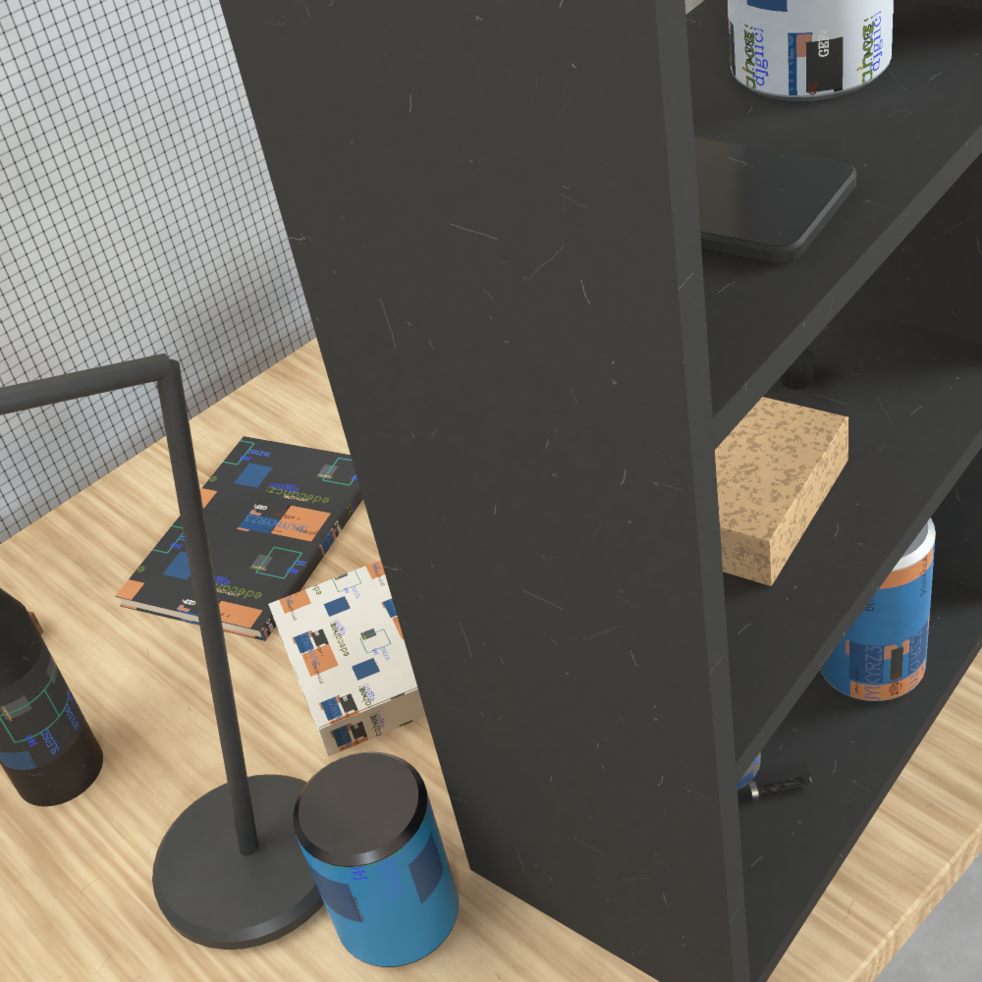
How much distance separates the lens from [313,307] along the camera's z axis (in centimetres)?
58.4

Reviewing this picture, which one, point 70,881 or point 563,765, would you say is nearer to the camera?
point 563,765

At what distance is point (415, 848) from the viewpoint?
75.9cm

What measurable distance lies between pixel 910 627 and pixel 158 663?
521 mm

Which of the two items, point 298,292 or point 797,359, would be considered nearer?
point 797,359

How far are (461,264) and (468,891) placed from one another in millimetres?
464

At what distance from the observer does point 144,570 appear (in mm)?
1085

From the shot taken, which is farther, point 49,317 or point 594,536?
point 49,317

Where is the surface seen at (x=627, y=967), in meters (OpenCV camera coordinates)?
(0.076, 0.265, 0.793)

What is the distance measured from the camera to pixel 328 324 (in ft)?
1.918

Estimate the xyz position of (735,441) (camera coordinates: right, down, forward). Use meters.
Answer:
(0.126, -0.026, 0.739)

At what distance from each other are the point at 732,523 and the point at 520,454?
17.6 centimetres

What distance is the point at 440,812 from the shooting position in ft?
2.921

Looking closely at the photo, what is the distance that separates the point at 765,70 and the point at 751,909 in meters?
0.447

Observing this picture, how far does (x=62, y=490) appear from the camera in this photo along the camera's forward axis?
1282mm

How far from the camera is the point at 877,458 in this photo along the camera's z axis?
0.758m

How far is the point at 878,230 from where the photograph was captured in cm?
56.8

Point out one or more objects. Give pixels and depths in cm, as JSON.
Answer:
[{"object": "cap", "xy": [799, 372], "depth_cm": 80.2}]
